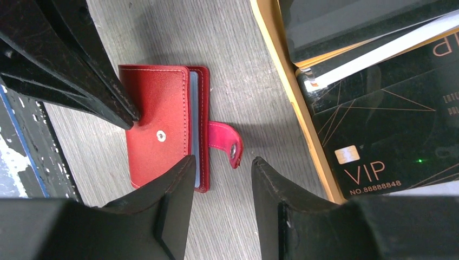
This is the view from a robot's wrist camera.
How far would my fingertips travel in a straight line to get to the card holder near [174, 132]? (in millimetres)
Close to 44 mm.
